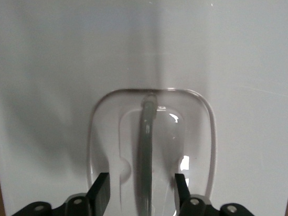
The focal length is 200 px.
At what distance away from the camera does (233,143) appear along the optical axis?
17.0 cm

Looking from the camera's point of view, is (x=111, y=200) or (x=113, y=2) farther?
(x=111, y=200)

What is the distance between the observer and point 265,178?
0.17 m

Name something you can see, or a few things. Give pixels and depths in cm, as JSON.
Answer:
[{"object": "grey handle bar", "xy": [147, 146], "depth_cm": 17.0}]

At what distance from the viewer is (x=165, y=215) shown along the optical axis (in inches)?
7.26

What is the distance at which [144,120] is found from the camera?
166 millimetres

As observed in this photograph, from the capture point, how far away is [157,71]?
0.16 meters

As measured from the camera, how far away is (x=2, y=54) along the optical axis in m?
0.16

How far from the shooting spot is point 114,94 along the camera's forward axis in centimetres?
16.5

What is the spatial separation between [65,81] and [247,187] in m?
0.18

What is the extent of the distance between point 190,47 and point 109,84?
0.227ft

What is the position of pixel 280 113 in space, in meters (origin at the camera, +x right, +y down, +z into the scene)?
(0.115, 0.005, 0.163)

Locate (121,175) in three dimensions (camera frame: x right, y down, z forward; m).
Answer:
(-0.019, 0.059, 0.176)

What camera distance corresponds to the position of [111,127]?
0.554ft

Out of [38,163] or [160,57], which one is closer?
[160,57]

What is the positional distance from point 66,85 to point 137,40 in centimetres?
6.6

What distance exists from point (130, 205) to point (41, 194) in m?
0.08
